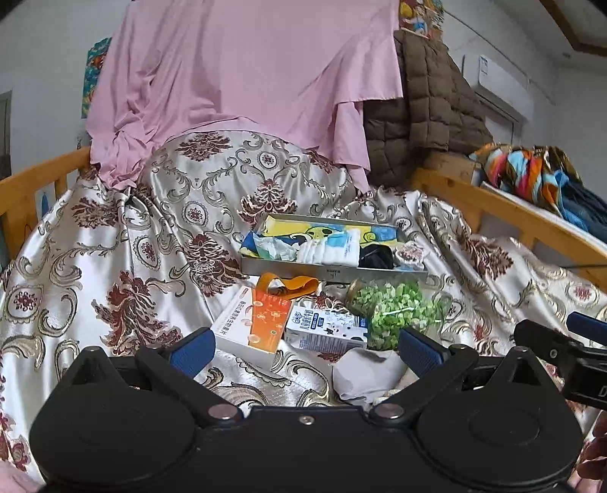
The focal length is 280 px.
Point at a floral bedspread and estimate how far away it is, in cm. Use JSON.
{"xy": [117, 271], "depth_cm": 30.4}
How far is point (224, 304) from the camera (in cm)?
39.4
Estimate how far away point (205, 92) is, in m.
0.916
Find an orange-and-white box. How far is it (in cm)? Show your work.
Location: (249, 327)
Endpoints: (220, 315), (281, 336)
Size in the image = sqrt((281 - 220)**2 + (336 - 315)**2) = 65 px
True size ~ 7.4 cm
Depth = focal length * true size / size in the image = 280 * 7.4 / 65 = 31.9 cm
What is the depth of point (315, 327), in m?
0.371
